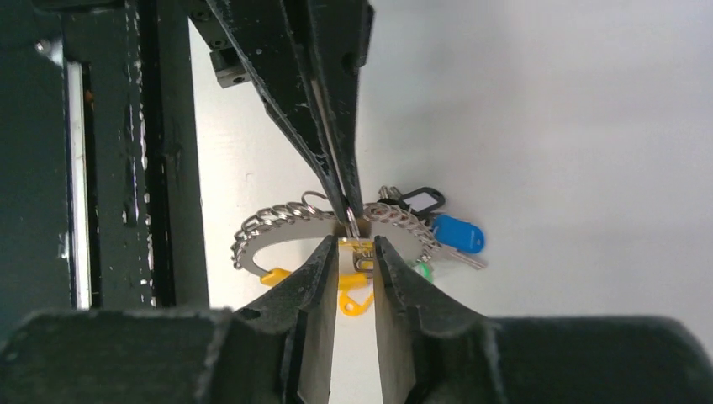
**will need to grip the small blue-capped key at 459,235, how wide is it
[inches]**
0.8 inches

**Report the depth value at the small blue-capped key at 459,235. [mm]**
274 millimeters

